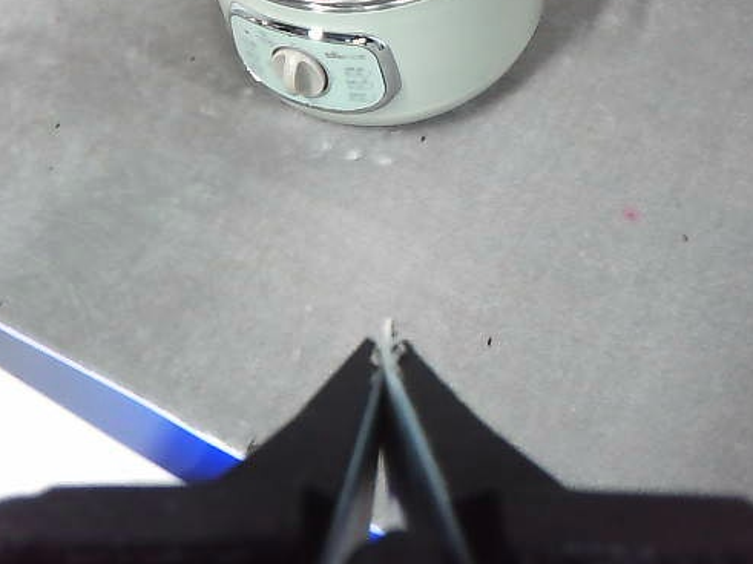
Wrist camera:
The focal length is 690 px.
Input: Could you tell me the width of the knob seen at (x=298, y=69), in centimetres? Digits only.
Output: 4.0
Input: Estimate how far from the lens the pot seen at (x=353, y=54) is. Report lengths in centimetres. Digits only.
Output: 43.1
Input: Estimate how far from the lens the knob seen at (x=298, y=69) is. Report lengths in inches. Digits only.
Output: 17.5
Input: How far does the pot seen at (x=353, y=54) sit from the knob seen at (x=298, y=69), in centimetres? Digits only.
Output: 4.0
